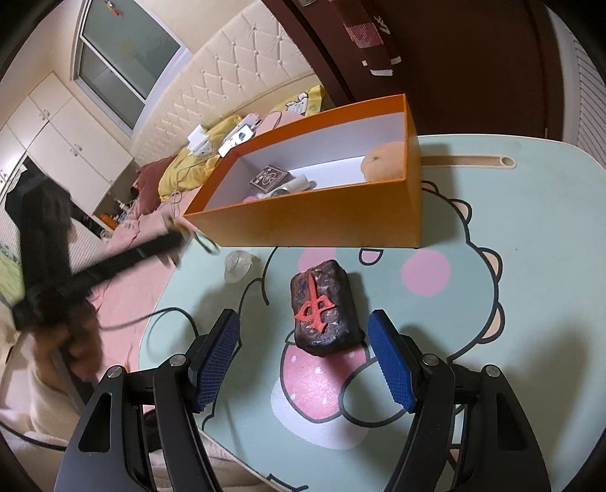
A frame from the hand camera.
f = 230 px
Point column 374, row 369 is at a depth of 127 mm.
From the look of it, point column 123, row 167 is 1481 mm from the camera.
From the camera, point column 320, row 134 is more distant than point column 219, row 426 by 83 mm.
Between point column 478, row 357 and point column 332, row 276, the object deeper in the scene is point column 332, row 276.
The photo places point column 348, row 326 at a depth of 129 mm.
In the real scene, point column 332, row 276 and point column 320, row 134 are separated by 167 mm, point to point.
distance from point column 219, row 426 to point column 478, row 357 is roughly 201 mm
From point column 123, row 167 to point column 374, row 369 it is 2252 mm.
